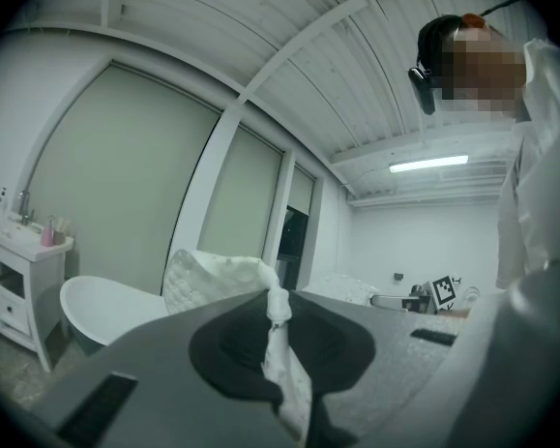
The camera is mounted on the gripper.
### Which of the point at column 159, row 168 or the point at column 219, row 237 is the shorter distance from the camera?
point at column 159, row 168

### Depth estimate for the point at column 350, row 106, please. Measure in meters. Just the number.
1.34

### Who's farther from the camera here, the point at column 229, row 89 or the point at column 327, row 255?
point at column 327, row 255

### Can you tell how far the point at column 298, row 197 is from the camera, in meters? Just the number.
2.27

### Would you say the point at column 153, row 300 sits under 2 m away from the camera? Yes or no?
yes

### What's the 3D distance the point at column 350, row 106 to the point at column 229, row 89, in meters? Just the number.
1.42

